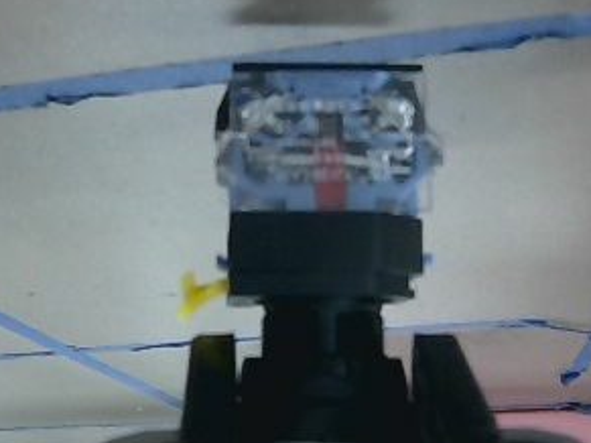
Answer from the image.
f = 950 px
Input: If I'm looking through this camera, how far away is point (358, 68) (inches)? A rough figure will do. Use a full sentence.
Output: From the lens, point (358, 68) is about 6 in away.
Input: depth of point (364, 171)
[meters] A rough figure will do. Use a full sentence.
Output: Point (364, 171) is at a depth of 0.15 m.
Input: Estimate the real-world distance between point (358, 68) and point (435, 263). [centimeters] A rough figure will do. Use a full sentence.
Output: The vector from point (358, 68) to point (435, 263) has a length of 17 cm.
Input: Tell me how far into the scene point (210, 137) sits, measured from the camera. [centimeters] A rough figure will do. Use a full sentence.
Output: The camera is separated from point (210, 137) by 22 cm.
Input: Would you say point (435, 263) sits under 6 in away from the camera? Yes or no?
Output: No.
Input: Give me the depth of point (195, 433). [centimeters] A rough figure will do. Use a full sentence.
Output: In camera coordinates, point (195, 433) has a depth of 12 cm.
